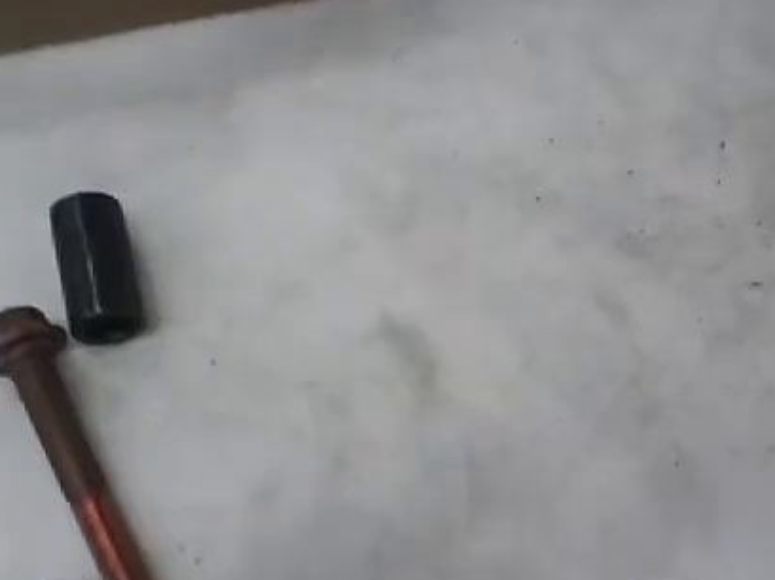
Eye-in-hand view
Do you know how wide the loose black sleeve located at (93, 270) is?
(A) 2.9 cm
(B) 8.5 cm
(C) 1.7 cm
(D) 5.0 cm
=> C
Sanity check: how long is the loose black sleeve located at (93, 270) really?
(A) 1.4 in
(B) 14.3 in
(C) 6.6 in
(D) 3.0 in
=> A
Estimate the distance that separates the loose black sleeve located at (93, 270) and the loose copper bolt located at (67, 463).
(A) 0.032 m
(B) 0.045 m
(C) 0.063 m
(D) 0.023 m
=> B
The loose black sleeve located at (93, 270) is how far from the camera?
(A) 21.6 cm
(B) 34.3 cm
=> A
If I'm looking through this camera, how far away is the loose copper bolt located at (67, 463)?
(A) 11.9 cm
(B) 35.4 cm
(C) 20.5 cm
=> C
